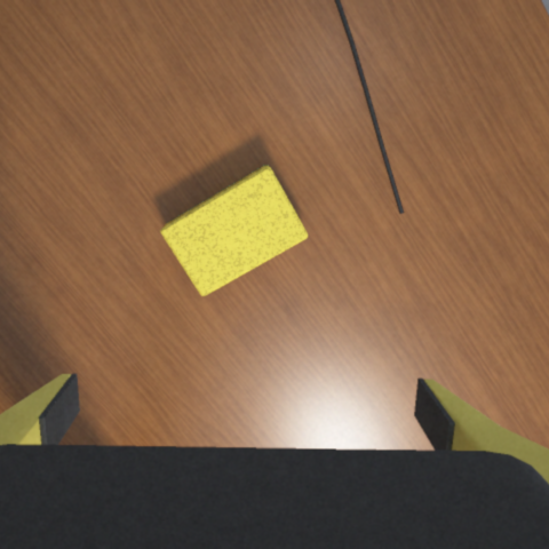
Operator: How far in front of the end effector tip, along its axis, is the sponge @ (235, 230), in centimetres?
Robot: Approx. 26.5 cm.
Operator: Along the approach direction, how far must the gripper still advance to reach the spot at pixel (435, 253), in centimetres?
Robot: Approx. 29.7 cm.
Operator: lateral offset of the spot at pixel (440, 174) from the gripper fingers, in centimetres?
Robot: Right: 16.5 cm.
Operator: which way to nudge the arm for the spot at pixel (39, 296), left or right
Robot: Left.
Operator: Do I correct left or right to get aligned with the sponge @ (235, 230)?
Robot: Left.
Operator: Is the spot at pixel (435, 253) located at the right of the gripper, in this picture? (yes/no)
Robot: Yes.
